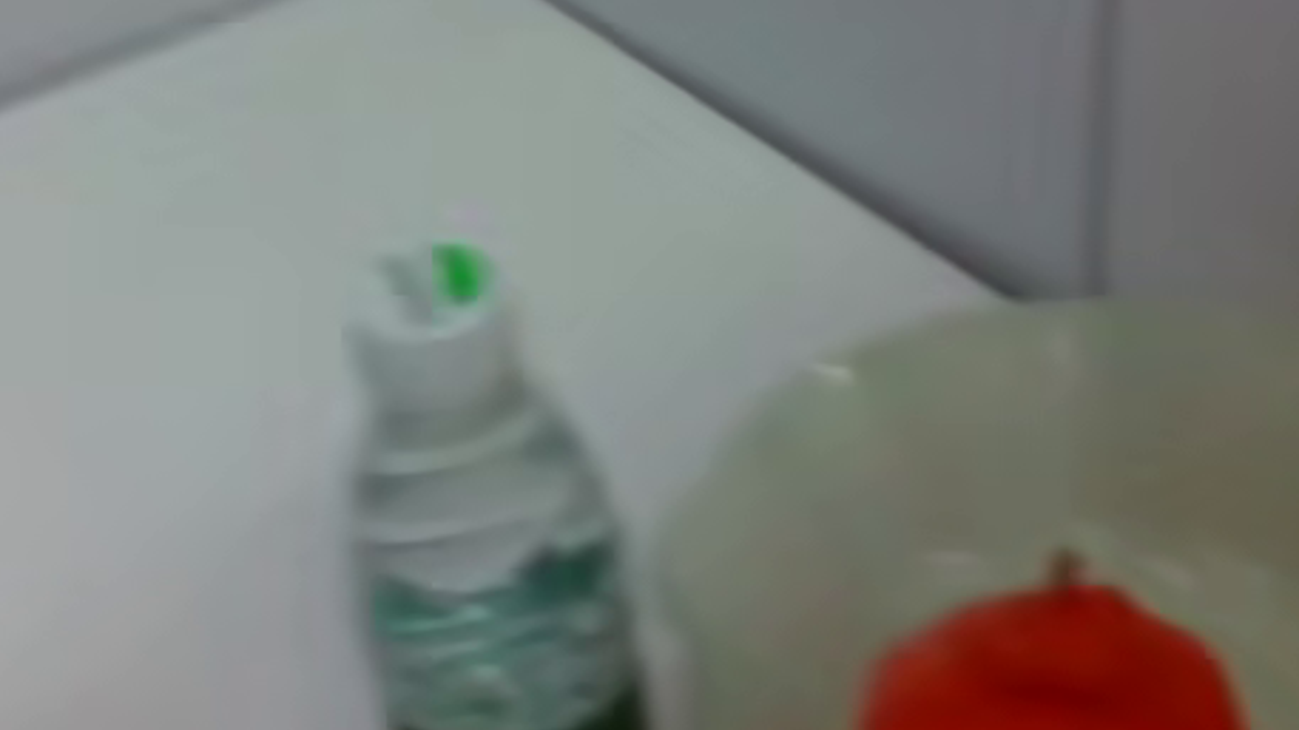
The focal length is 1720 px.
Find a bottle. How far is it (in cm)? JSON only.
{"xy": [484, 526], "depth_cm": 33.6}
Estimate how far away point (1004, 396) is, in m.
0.470
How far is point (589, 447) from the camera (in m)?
0.541
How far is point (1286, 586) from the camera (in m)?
0.444
